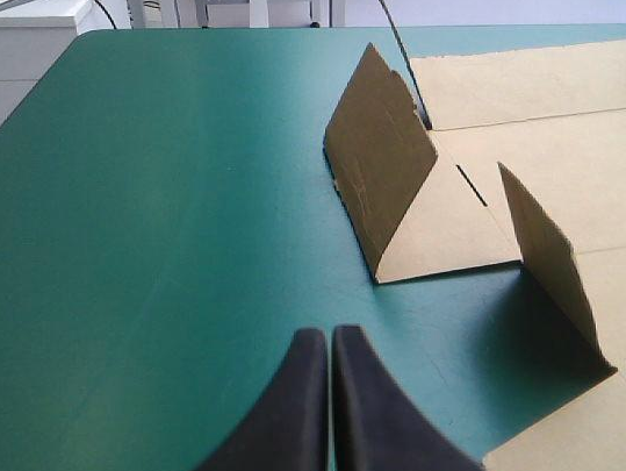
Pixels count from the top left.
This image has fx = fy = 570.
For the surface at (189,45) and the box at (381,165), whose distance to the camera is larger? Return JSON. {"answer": "surface at (189,45)"}
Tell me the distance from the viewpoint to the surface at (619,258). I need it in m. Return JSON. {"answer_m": 0.396}
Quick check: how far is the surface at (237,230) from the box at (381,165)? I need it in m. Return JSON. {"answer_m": 0.117}
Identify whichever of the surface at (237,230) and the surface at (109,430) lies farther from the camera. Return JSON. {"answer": "surface at (237,230)"}
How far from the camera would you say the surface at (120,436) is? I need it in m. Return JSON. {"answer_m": 0.310}
